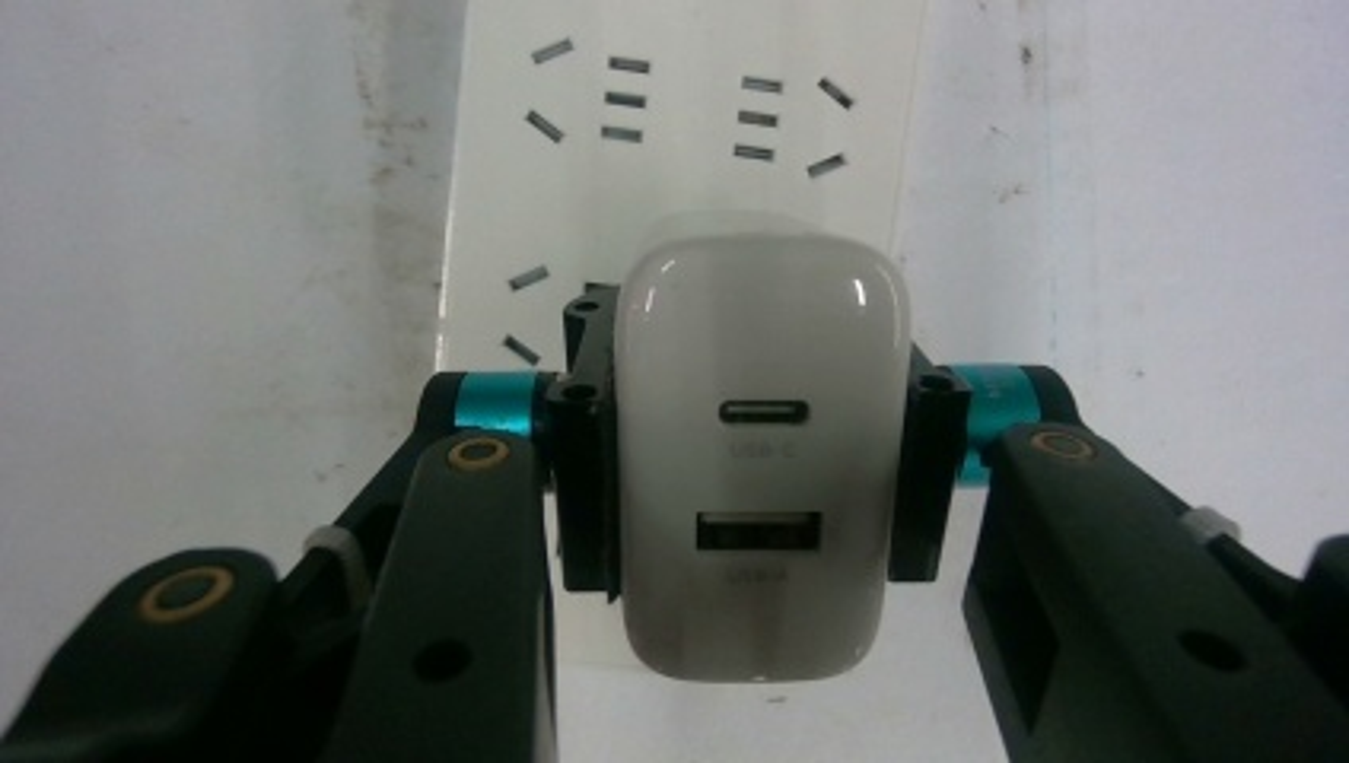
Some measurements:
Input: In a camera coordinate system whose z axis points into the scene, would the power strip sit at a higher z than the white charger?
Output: Yes
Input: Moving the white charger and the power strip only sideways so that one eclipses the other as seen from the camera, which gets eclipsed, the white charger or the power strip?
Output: The power strip
